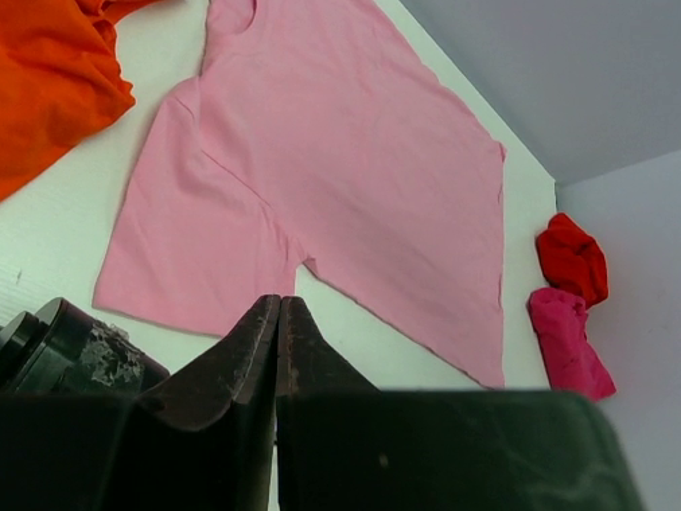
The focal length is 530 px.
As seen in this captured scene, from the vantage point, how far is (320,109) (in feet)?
2.020

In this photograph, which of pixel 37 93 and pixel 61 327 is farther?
pixel 37 93

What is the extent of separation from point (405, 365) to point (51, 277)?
398 mm

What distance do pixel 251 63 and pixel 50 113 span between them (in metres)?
0.249

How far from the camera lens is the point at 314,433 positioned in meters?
0.034

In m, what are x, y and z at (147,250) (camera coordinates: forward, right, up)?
(0.409, -0.154, 0.004)

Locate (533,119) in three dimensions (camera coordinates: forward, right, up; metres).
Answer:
(1.056, 0.379, 0.270)

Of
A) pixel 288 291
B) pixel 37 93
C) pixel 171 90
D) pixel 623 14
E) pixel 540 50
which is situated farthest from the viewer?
pixel 540 50

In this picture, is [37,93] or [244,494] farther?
[37,93]

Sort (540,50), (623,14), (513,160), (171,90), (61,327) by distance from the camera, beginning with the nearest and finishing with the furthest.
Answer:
1. (61,327)
2. (171,90)
3. (623,14)
4. (540,50)
5. (513,160)

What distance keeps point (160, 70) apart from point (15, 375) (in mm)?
340

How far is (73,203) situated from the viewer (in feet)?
1.230

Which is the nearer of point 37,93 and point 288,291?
point 37,93

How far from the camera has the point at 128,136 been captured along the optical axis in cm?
42.2

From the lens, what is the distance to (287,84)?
0.580m

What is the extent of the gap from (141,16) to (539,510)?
0.524m

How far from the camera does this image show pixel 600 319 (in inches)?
40.56

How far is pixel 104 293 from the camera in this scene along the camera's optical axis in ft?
1.232

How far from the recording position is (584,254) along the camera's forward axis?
97.5cm

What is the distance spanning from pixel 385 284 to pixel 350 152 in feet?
0.537

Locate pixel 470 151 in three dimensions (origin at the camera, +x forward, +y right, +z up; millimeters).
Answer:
(883, 213, 173)

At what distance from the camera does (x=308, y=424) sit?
0.035 metres

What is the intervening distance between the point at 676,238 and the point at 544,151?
0.294m
